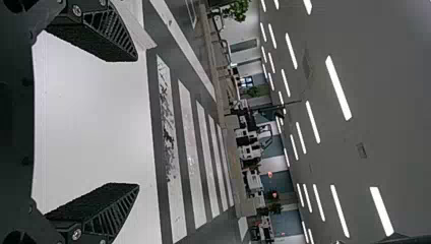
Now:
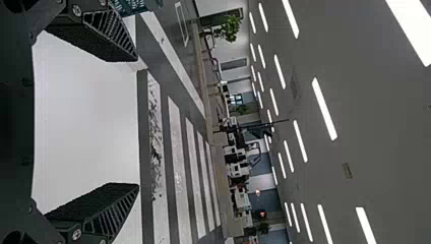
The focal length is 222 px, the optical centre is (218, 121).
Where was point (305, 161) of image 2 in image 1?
[318, 142]
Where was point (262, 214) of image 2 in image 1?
[274, 194]
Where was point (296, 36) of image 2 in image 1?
[308, 11]
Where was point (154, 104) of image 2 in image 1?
[164, 87]
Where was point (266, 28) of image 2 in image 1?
[277, 6]
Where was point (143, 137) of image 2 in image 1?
[156, 121]
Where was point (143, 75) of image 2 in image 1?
[153, 59]
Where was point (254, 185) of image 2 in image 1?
[266, 167]
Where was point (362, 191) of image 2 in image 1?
[377, 171]
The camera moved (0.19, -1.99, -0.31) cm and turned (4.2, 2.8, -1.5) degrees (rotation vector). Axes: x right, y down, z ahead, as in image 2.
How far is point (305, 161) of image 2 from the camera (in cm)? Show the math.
Match in image 1: (318, 142)
Lens distortion: small
With the camera's turn undone = (318, 142) rotated by (-4.2, -2.8, 1.5) degrees = (305, 160)
Disparity in y = 160 − 161 = -1 px, too small to triangulate
Depth ≈ 639.2 cm
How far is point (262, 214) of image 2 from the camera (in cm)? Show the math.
Match in image 1: (274, 194)
Lens distortion: small
With the camera's turn undone = (274, 194) rotated by (-4.2, -2.8, 1.5) degrees = (262, 213)
Disparity in y = 213 − 214 = -1 px, too small to triangulate
Depth ≈ 1265.8 cm
